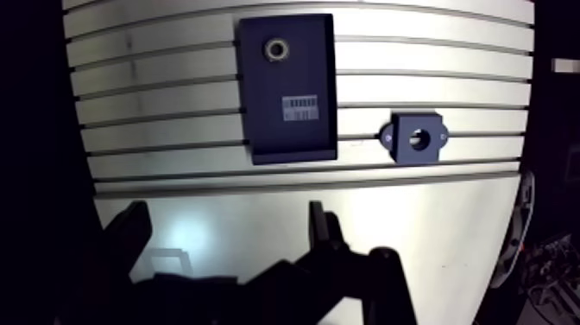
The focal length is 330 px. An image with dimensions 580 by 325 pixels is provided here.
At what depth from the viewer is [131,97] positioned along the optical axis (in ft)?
1.528

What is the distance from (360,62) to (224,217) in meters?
0.323

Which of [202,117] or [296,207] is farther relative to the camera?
[296,207]

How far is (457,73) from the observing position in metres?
0.465

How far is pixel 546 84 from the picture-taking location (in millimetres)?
1361

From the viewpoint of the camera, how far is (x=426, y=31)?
1.424 feet

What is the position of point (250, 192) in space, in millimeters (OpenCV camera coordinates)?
(-57, 33, 521)

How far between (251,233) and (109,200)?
259 millimetres

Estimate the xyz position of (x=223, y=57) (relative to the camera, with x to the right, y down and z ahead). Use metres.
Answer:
(-0.091, -0.163, 0.449)

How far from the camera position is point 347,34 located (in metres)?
0.439

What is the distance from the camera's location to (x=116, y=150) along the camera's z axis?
0.503m

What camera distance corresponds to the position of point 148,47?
17.20 inches

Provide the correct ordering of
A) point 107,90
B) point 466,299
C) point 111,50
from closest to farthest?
point 111,50
point 107,90
point 466,299

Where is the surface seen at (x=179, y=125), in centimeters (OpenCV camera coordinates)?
(-16.5, -7.0, 48.7)

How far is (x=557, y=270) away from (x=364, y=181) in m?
2.103

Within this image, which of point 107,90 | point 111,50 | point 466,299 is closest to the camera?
point 111,50

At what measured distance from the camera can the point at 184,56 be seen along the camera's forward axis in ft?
1.462

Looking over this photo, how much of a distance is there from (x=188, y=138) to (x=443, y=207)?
447 millimetres

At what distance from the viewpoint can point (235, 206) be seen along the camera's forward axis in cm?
52.8

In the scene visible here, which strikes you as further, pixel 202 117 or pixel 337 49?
pixel 202 117

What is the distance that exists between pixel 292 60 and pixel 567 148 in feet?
6.704

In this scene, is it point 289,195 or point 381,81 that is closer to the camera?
point 381,81

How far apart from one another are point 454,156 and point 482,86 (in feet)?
0.428
